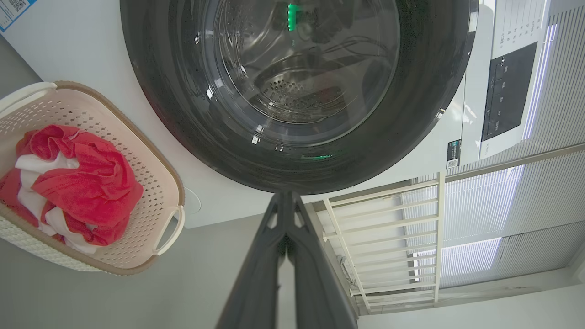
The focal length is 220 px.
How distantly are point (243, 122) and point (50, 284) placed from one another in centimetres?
42.3

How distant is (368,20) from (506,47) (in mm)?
213

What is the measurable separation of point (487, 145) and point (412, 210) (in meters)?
1.476

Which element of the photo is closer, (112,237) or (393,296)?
(112,237)

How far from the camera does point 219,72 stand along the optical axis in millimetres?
376

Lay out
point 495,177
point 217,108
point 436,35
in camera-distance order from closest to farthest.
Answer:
point 436,35 < point 217,108 < point 495,177

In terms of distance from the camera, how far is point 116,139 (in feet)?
1.349

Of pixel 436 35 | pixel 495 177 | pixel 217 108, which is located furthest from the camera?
pixel 495 177

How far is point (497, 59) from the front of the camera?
32.8cm

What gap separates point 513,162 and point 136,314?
2400 mm

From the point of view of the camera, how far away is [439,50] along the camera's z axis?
11.72 inches

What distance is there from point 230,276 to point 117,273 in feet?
1.720

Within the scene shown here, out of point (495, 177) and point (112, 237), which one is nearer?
point (112, 237)

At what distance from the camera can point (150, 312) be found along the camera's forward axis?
0.497 metres

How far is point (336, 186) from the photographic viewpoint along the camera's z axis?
452 millimetres

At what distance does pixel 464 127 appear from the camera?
0.400 metres

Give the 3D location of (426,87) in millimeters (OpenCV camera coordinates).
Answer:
(204, -135, 334)

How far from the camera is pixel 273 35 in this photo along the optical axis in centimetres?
35.4

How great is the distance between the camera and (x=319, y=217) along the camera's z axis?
5.766 ft

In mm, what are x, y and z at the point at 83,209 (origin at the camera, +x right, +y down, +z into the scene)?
(-332, 56, 337)

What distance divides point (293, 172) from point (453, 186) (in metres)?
1.875

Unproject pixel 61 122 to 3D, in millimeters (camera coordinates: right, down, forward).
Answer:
(-380, -86, 342)

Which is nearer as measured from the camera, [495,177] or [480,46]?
[480,46]
